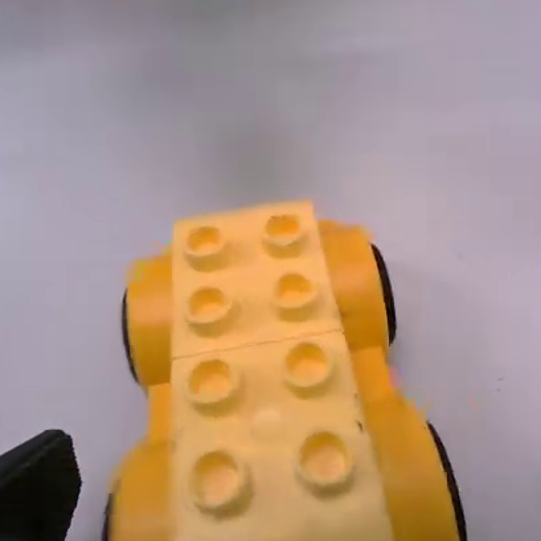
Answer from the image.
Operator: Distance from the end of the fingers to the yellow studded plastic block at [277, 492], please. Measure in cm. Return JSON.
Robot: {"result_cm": 1.8}
